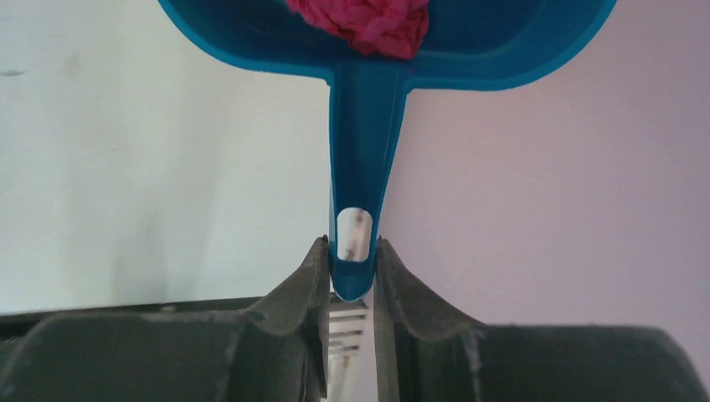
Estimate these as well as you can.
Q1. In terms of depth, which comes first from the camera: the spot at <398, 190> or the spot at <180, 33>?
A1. The spot at <180, 33>.

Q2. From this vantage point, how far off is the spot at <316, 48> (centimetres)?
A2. Approx. 10 centimeters.

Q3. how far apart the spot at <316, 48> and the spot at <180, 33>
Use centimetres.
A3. Approx. 34 centimeters.

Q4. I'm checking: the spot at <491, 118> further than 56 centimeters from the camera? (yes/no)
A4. No.

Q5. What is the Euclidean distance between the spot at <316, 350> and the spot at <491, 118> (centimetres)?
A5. Approx. 33 centimeters.

